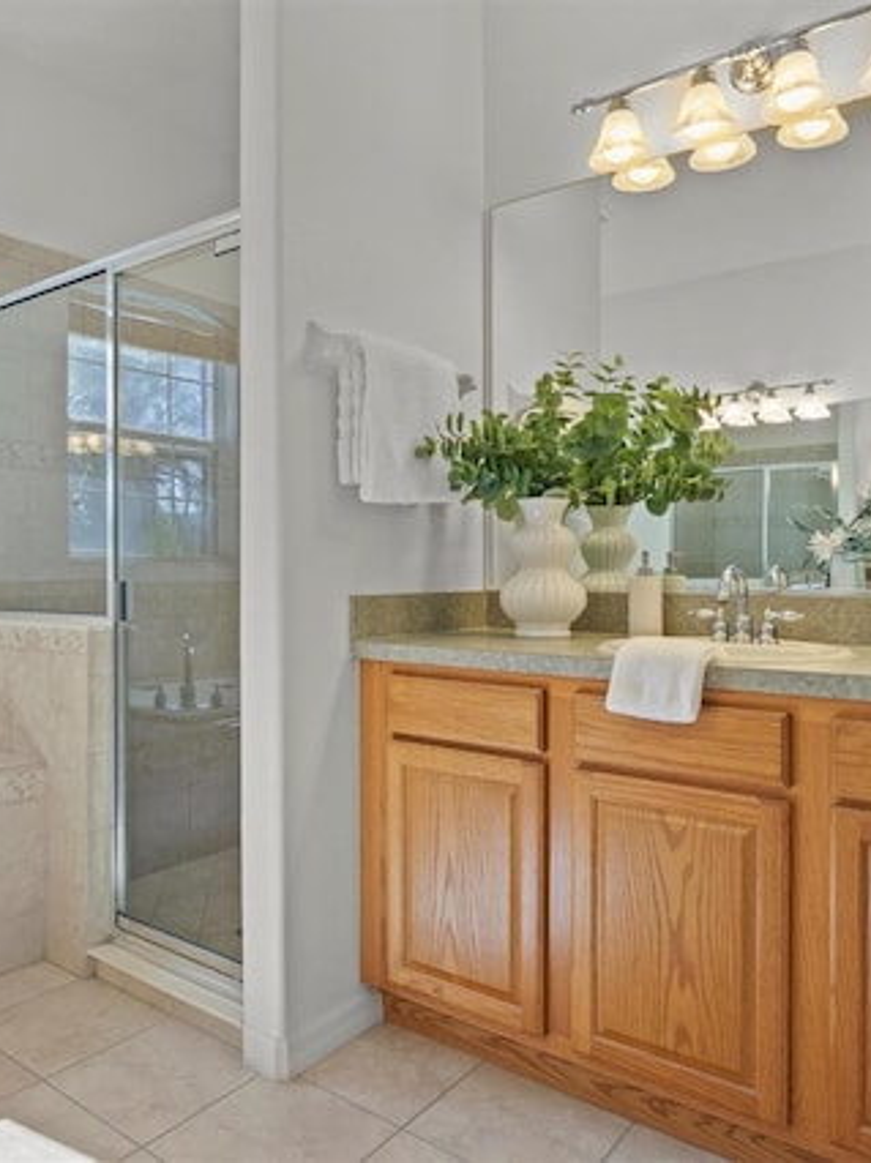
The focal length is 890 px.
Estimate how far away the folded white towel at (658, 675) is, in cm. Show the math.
Edge pixels: (608, 680), (705, 680)
Real span ~ 17.1 cm
Span in pixels = 705 - 608 = 97 px
Distance from the camera = focal length * real span / span in pixels = 890 * 17.1 / 97 = 156.9 cm
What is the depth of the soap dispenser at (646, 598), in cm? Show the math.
Edge pixels: (646, 550), (646, 636)
Real span ~ 20.4 cm
Span in pixels = 636 - 550 = 86 px
Distance from the camera = focal length * real span / span in pixels = 890 * 20.4 / 86 = 211.1 cm
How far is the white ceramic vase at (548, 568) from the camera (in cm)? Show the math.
Edge pixels: (543, 496), (543, 638)
Real span ~ 33.7 cm
Span in pixels = 638 - 496 = 142 px
Distance from the camera = focal length * real span / span in pixels = 890 * 33.7 / 142 = 211.2 cm
